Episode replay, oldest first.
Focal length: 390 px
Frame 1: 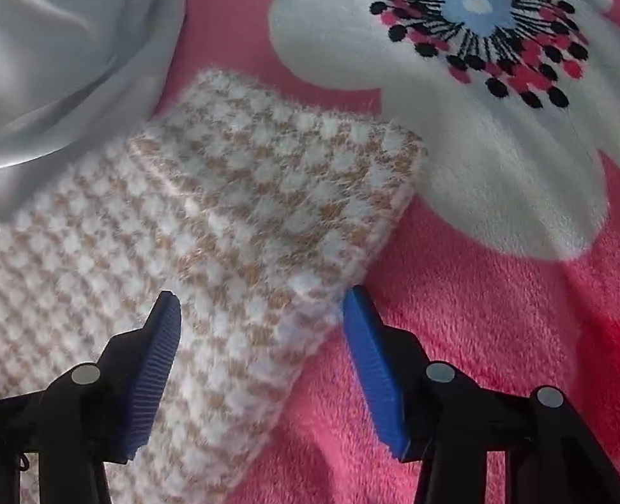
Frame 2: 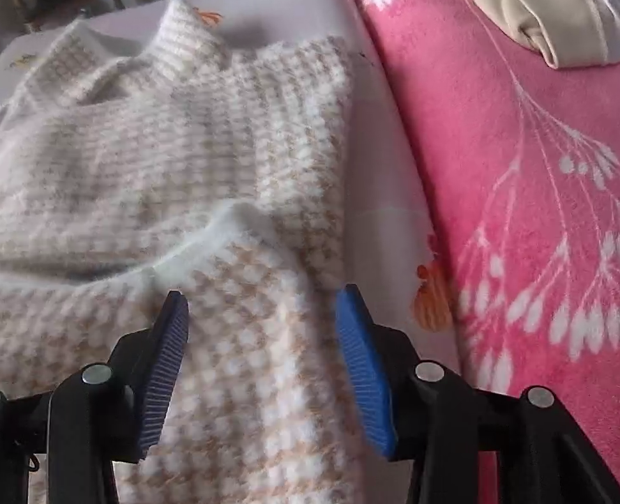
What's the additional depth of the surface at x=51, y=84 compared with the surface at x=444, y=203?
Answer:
~8.0 centimeters
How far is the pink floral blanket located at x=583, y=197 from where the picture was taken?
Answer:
~19.2 centimeters
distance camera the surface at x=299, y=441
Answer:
~14.4 centimeters
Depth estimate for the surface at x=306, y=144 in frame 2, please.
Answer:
~22.5 centimeters
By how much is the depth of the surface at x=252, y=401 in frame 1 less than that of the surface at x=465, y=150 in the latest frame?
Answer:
11.4 centimeters
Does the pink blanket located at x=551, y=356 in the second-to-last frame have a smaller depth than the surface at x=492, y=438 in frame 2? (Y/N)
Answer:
N
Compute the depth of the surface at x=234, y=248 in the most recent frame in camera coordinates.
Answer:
~18.1 centimeters
